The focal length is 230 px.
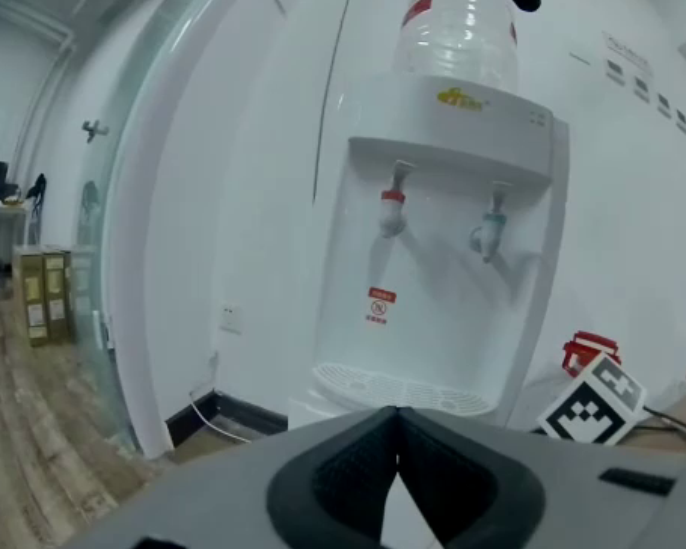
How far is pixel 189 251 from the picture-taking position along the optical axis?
0.567m

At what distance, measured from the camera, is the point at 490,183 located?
231 millimetres

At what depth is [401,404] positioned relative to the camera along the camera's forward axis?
0.227 metres

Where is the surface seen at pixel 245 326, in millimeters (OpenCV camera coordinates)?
(-285, 145, 639)

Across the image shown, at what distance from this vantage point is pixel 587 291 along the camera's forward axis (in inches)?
15.02

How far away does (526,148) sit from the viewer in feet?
0.628

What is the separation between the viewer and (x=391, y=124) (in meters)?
0.237

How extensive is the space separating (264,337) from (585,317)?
88.4 cm

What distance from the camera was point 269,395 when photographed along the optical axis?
63.5cm

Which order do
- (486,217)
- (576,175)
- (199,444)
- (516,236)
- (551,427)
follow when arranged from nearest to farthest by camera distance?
(551,427)
(486,217)
(516,236)
(576,175)
(199,444)

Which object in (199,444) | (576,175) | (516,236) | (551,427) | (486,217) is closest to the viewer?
(551,427)

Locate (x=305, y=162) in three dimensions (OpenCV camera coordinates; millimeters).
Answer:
(-102, -286, 565)

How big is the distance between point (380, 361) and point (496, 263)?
0.635 ft

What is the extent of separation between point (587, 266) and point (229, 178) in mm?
1004

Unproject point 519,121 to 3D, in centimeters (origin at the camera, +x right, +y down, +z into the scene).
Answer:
(19.5, -18.8, 19.2)

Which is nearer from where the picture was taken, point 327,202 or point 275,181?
point 327,202

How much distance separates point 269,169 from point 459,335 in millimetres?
602

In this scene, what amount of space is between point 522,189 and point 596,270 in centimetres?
47.5

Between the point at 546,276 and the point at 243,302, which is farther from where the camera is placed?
the point at 243,302

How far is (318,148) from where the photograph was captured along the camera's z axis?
55.4cm

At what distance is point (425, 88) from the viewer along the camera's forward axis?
22.3 centimetres

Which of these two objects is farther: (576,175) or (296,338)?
(576,175)
